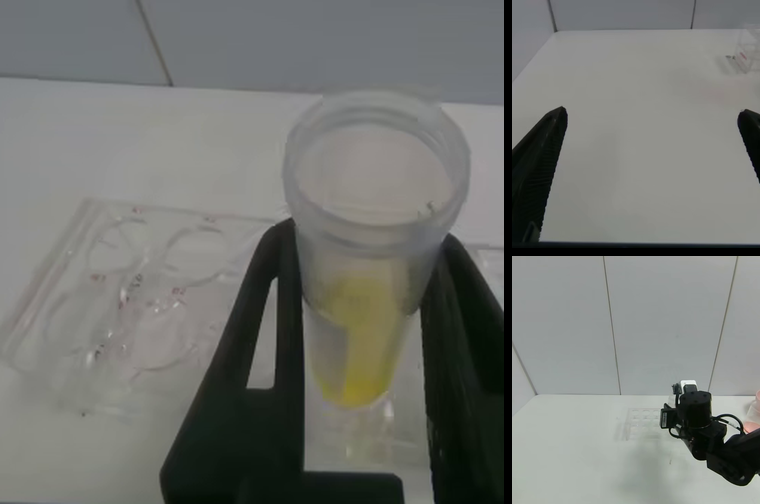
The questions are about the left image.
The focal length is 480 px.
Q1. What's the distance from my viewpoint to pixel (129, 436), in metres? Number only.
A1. 0.244

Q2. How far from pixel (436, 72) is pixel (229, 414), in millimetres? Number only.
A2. 309

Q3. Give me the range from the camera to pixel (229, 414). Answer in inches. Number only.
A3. 3.0

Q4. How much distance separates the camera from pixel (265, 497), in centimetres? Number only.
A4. 6.0

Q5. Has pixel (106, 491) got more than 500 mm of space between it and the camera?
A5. No.

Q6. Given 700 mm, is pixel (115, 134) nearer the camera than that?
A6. Yes.

